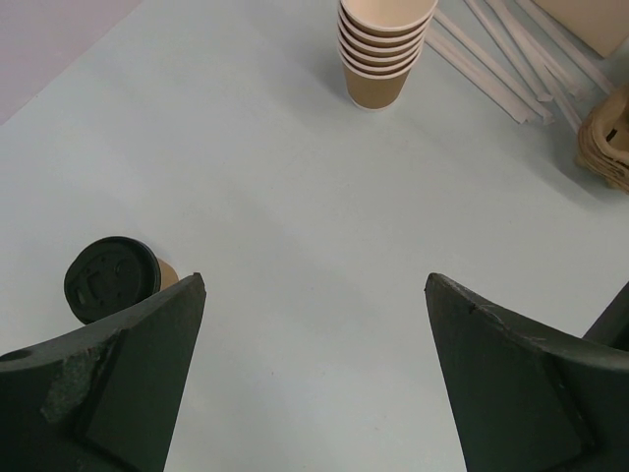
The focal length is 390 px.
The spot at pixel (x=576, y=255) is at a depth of 426 millimeters.
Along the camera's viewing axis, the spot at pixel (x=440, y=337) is 134 millimeters out.
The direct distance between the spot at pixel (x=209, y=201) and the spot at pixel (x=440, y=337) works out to 381 millimeters.
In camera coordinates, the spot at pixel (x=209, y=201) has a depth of 463 millimeters.
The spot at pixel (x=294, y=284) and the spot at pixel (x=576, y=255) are 318 millimeters apart.
